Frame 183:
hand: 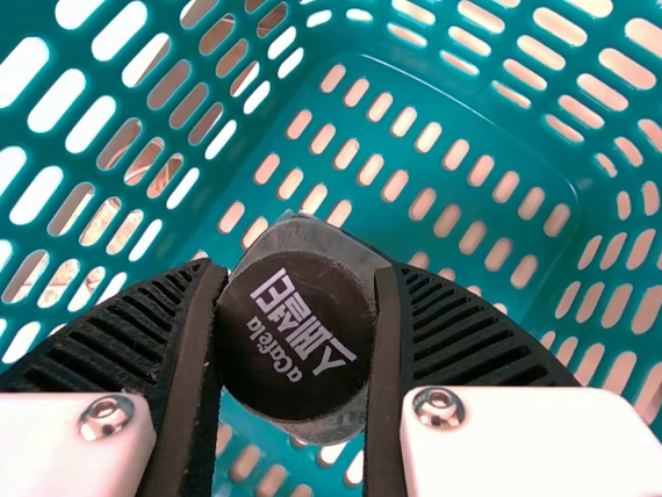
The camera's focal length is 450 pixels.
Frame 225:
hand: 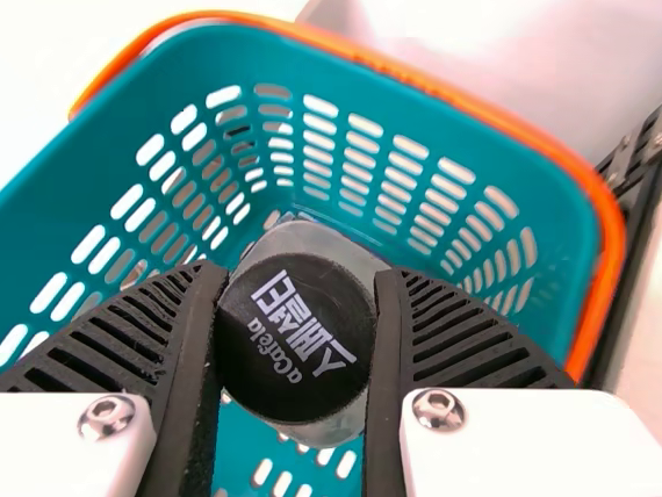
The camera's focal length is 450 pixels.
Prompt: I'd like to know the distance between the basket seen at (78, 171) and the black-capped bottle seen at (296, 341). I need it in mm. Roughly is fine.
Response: Approx. 189 millimeters.

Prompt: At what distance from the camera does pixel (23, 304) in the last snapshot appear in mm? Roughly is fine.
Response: Approx. 242 millimeters.

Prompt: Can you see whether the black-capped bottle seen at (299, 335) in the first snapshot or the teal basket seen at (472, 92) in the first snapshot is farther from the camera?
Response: The teal basket.

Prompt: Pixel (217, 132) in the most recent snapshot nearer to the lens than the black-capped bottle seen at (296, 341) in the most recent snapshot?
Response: No.

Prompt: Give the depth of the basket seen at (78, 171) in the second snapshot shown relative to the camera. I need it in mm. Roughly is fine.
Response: Approx. 233 millimeters.

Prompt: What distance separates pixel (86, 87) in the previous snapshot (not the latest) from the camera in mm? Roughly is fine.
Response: Approx. 160 millimeters.

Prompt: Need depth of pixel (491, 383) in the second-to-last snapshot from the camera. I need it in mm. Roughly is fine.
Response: Approx. 80 millimeters.

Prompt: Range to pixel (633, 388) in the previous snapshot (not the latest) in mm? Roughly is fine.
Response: Approx. 164 millimeters.

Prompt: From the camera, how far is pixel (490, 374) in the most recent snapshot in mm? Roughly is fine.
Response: Approx. 82 millimeters.

